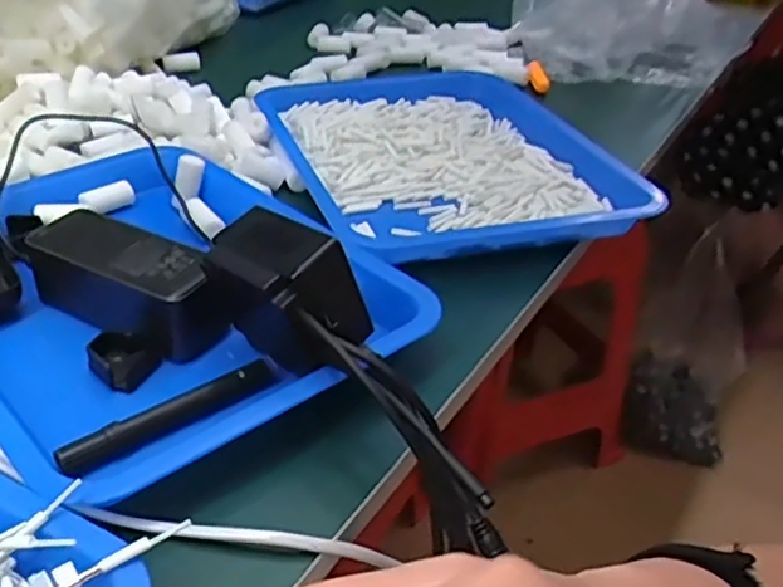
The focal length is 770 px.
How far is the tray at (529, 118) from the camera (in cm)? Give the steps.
Opposite edges: (257, 94), (667, 203)
Physical size ≈ 37.9 cm
Size in pixels = √((667 - 257)² + (203 - 94)²) = 424 px
Depth = focal length · physical size / size in pixels = 770 · 37.9 / 424 = 68.8 cm
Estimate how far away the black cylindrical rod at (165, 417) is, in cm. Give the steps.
Opposite edges: (58, 468), (272, 366)
Physical size ≈ 12.8 cm
Size in pixels = √((272 - 58)² + (468 - 366)²) = 237 px
Depth = focal length · physical size / size in pixels = 770 · 12.8 / 237 = 41.6 cm
